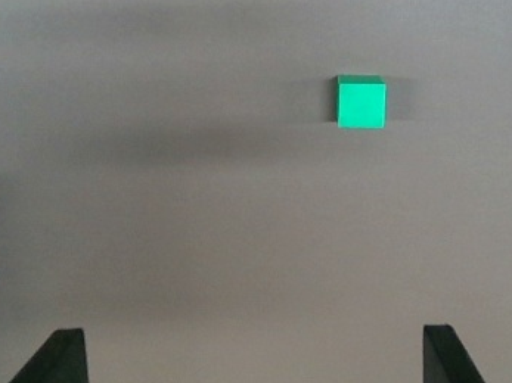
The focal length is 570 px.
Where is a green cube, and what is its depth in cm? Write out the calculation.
Pixel: (360, 93)
Edges: (362, 75), (362, 128)
Apparent size = 128 - 75 = 53 px
Physical size ≈ 4.2 cm
Distance = focal length × physical size / apparent size = 570 × 4.2 / 53 = 45.2 cm
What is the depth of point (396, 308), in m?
0.530
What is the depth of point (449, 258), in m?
0.512
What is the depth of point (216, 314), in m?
0.539
